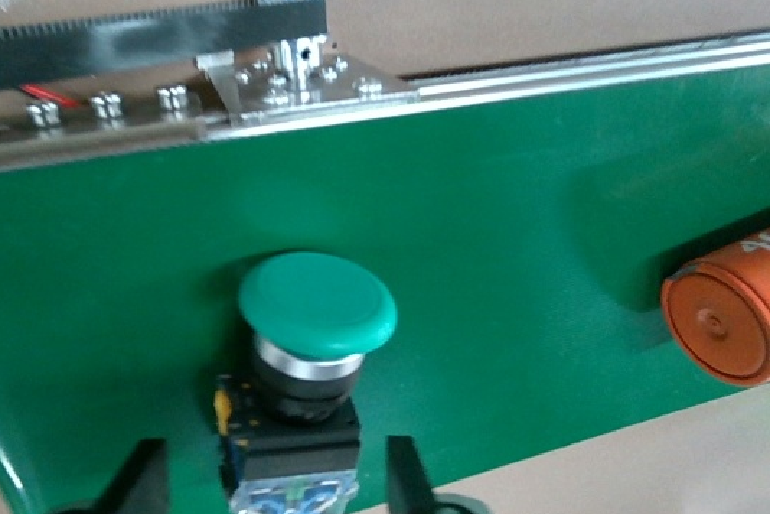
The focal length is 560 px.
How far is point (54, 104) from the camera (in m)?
0.127
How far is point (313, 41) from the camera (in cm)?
15.7
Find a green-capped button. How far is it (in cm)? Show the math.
Position in the image: (316, 303)
Opposite edges: (240, 306), (394, 306)
Size in the image = 394 - 240 = 154 px
Actual size ≈ 3.9 cm
Depth = focal length * actual size / size in the image = 560 * 3.9 / 154 = 14.2 cm
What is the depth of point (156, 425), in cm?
16.3
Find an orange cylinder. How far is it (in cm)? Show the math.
Position in the image: (717, 296)
Opposite edges: (715, 251), (715, 376)
Size in the image = 376 - 251 = 125 px
Actual size ≈ 4.4 cm
Depth = focal length * actual size / size in the image = 560 * 4.4 / 125 = 19.7 cm
